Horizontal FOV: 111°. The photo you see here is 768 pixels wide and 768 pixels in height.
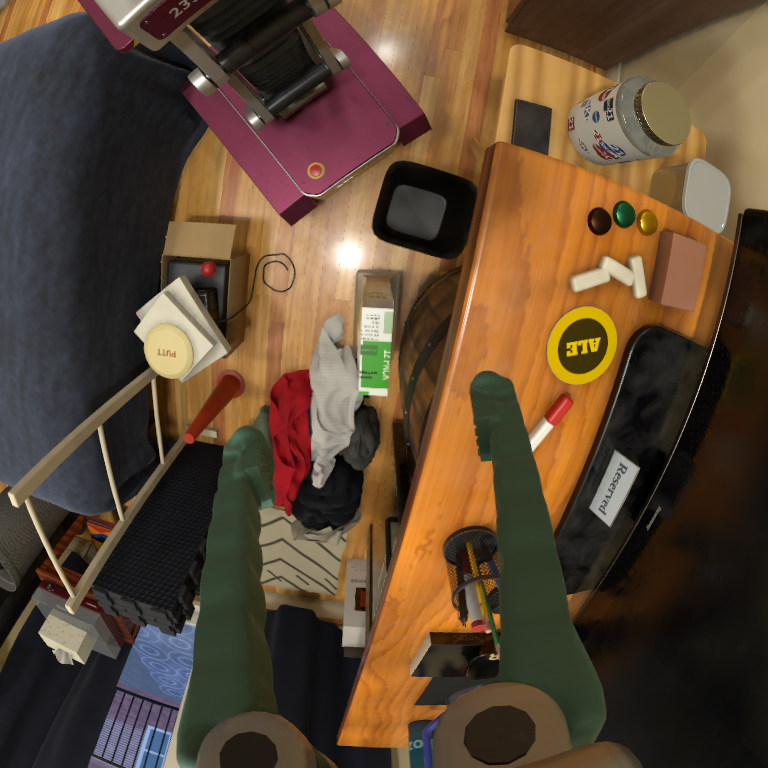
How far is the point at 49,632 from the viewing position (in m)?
0.983

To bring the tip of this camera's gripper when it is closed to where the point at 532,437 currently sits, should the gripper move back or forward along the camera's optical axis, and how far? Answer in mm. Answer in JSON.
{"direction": "forward", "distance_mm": 278}

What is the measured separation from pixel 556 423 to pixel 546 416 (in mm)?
15

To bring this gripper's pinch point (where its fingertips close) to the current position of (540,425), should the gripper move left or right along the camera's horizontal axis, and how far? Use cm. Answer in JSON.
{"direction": "right", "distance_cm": 19.3}

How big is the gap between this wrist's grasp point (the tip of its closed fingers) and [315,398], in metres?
1.229

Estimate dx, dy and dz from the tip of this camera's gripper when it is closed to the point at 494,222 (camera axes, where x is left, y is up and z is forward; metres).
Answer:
(-0.117, 0.179, 0.191)

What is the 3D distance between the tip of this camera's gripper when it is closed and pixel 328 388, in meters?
1.212

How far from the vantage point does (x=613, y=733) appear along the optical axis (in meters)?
0.355

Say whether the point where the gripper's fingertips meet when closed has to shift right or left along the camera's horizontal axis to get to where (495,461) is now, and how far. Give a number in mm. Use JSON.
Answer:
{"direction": "right", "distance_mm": 39}

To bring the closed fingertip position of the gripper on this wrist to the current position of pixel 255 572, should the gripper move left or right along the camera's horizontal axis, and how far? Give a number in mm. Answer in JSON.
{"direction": "left", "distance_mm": 27}

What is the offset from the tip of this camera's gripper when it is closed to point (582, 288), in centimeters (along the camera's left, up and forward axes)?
(-21.8, 12.0, 20.6)

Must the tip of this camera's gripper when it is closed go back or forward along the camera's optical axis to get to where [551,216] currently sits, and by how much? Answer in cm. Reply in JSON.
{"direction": "forward", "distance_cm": 18.7}

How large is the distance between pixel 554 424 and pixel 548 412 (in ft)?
0.053

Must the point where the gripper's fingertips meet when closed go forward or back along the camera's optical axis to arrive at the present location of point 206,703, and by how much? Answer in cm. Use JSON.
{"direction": "back", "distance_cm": 12.5}

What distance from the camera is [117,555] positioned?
37.20 inches

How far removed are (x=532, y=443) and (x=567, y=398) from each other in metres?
0.069

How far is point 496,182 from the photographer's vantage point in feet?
1.139

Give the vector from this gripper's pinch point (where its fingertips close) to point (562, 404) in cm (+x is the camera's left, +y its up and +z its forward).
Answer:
(-21.4, -0.6, 25.6)

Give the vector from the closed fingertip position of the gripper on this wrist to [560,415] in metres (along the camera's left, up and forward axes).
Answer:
(-0.214, -0.019, 0.261)

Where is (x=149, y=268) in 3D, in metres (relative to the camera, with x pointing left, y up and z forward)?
(0.775, 0.382, 1.116)
